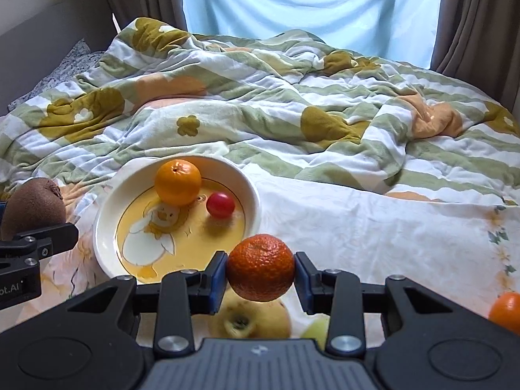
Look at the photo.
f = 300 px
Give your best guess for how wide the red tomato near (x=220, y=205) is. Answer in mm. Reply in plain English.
My estimate is 32 millimeters.
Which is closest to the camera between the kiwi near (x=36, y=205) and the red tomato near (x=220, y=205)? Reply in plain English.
the kiwi
